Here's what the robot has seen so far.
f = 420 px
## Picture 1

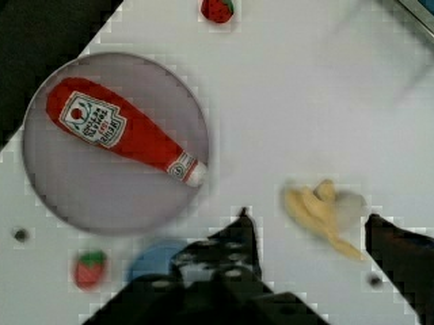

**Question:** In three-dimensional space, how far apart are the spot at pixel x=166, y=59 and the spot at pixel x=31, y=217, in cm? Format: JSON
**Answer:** {"answer_cm": 28.9}

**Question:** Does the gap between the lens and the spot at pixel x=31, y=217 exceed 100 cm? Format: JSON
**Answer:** {"answer": false}

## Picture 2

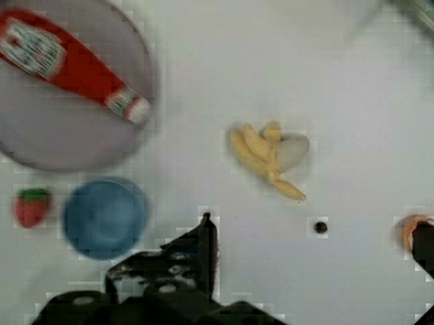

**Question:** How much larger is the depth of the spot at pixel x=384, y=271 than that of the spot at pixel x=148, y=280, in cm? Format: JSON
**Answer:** {"answer_cm": 45.5}

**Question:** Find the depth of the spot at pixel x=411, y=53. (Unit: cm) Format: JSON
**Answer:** {"answer_cm": 58.4}

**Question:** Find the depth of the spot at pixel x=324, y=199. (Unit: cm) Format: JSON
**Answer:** {"answer_cm": 57.8}

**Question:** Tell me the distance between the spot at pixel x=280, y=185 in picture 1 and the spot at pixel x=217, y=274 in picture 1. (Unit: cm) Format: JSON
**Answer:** {"answer_cm": 48.4}

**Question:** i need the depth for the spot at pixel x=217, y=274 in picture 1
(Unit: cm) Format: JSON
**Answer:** {"answer_cm": 10.9}

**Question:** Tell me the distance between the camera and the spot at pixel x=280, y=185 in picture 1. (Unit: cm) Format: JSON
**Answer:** {"answer_cm": 58.5}

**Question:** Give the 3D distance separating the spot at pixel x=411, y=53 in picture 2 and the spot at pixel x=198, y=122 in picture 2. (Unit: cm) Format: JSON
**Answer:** {"answer_cm": 31.8}

